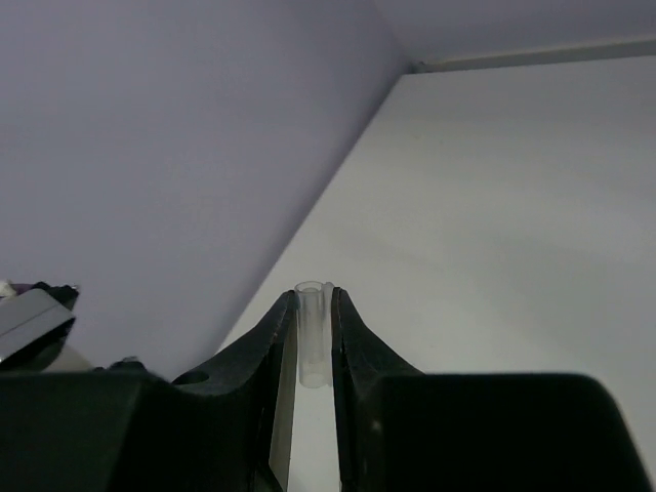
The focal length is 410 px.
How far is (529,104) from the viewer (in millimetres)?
507

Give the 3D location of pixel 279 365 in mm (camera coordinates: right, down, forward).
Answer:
(-11, 25, 86)

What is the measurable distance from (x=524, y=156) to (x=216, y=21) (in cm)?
45.8

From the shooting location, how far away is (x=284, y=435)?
95mm

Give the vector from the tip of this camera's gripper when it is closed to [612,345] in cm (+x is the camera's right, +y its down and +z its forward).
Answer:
(23.2, 5.9, 17.2)

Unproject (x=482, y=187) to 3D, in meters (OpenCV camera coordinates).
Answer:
(0.184, -0.075, 0.489)

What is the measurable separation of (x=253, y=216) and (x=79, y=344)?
12.61 inches

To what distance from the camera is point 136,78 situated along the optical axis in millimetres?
537

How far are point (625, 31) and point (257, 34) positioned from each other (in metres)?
0.482

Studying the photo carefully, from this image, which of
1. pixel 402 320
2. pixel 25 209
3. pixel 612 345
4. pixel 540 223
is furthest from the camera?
pixel 25 209

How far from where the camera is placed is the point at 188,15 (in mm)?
552

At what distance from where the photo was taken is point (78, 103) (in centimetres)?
50.7

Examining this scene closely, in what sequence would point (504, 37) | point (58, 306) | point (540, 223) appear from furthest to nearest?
point (504, 37) → point (540, 223) → point (58, 306)

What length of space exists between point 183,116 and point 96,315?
31.5 centimetres

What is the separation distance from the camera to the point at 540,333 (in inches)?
14.22

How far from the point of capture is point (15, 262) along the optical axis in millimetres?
512

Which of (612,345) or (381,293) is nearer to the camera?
(612,345)

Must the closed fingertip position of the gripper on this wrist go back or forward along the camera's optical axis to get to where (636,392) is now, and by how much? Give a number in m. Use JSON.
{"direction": "forward", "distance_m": 0.148}

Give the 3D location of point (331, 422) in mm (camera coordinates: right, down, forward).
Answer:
(2, 196, 456)

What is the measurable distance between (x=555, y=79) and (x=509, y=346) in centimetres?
34.6

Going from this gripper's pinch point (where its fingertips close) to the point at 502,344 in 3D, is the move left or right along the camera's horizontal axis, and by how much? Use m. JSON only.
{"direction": "right", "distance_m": 0.167}

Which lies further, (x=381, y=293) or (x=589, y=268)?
(x=381, y=293)

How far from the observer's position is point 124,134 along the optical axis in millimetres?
546

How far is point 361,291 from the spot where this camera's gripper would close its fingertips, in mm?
385

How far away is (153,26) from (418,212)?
430mm

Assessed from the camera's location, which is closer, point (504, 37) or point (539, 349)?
point (539, 349)

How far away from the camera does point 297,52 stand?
65.4 cm
